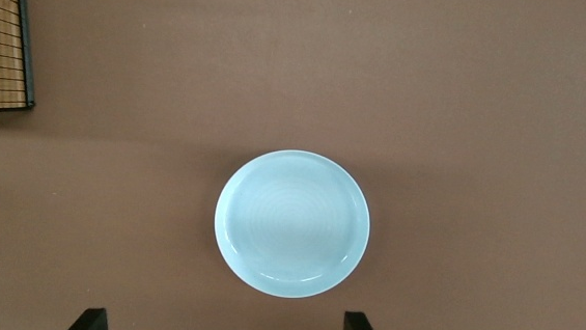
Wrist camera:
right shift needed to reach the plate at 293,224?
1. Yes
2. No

1.

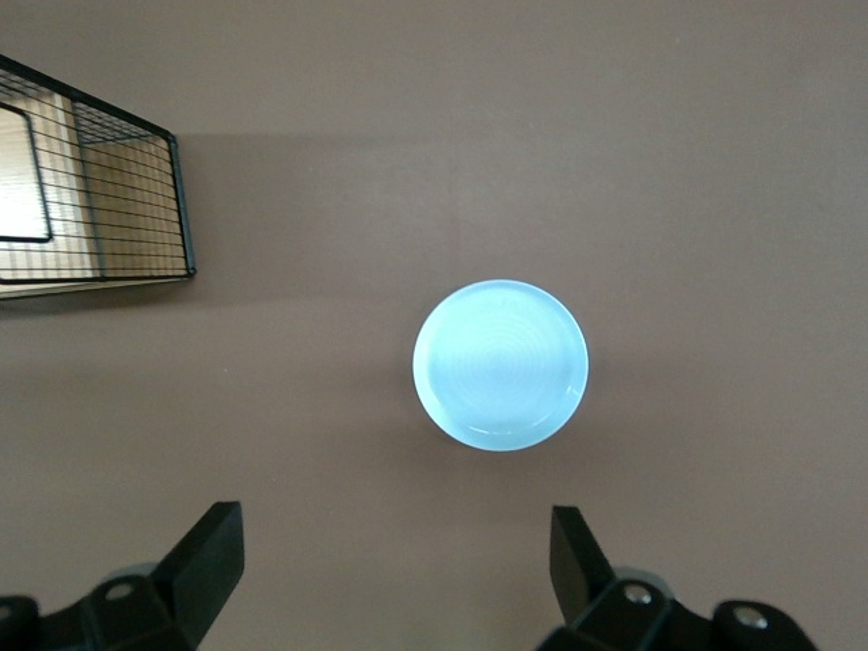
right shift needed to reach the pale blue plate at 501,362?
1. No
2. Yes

2.

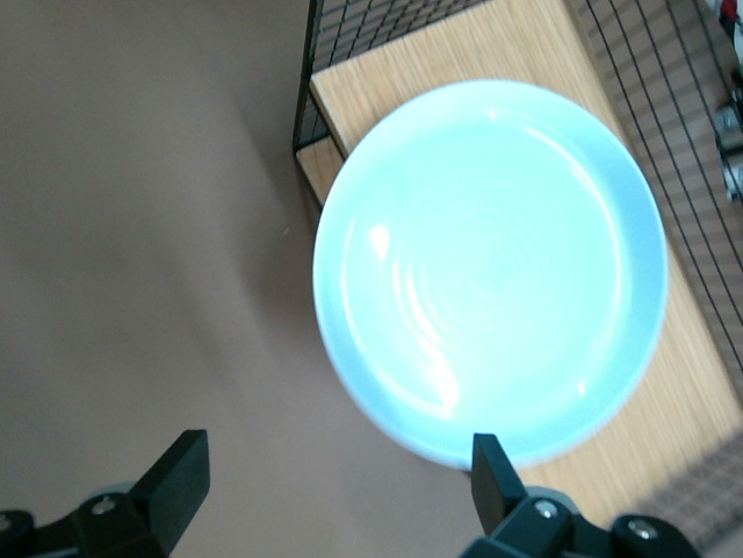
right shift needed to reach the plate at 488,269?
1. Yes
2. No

1.

